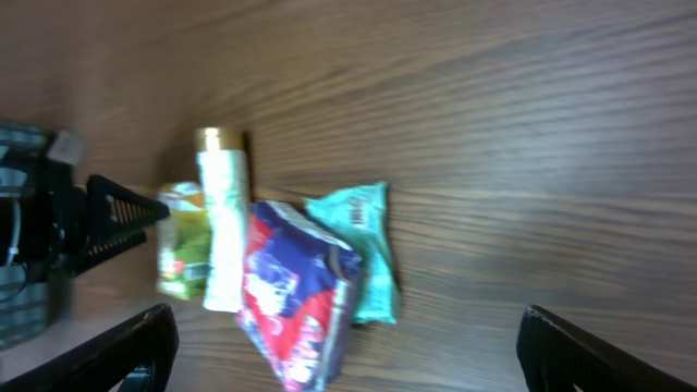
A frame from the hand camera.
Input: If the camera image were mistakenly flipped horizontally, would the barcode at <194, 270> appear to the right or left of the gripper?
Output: right
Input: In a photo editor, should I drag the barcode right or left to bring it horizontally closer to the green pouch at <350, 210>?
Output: right
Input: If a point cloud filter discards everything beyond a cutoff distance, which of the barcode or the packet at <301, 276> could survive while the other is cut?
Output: the packet
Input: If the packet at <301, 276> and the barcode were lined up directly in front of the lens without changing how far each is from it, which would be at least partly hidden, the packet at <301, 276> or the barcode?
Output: the barcode
